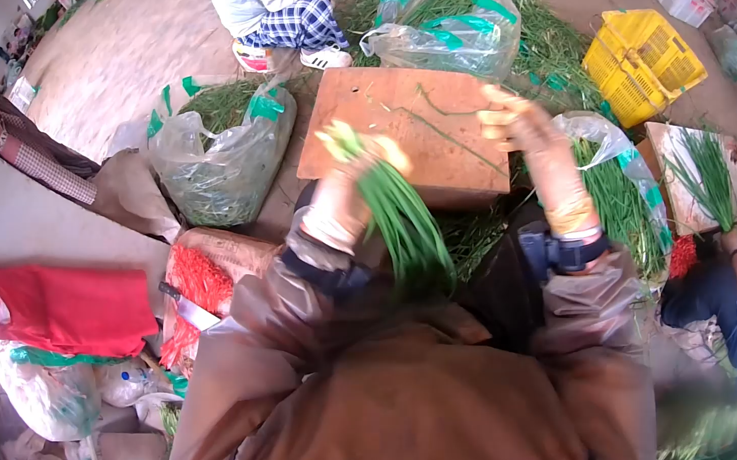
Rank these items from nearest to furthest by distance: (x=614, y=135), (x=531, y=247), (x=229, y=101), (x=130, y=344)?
(x=531, y=247)
(x=614, y=135)
(x=130, y=344)
(x=229, y=101)

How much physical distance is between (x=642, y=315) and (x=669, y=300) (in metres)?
0.161

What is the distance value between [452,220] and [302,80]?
0.852 m

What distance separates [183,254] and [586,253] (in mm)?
962

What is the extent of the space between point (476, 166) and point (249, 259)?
64.8 centimetres

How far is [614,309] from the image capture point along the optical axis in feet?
0.823

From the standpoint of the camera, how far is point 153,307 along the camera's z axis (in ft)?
2.683

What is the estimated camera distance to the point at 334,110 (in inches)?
30.77

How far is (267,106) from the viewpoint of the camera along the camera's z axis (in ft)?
2.898

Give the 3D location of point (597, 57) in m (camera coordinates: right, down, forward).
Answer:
(1.038, -0.762, 0.958)

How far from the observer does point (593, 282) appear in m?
0.260

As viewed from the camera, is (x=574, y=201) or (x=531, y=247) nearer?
(x=574, y=201)

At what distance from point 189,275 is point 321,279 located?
0.639 metres

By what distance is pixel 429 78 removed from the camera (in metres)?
0.789

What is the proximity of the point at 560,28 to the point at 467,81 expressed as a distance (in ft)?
3.493

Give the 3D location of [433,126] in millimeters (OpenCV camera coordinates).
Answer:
(165, -262, 749)

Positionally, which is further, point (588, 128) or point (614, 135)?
point (588, 128)

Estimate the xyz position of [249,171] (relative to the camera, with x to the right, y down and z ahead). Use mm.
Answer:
(-375, -178, 914)

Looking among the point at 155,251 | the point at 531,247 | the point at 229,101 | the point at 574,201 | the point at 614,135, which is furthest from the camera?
the point at 229,101

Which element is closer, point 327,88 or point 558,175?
point 558,175

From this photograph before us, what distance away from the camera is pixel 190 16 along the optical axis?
4.582ft

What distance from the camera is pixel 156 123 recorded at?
0.732 meters

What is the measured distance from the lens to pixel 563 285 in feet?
0.927
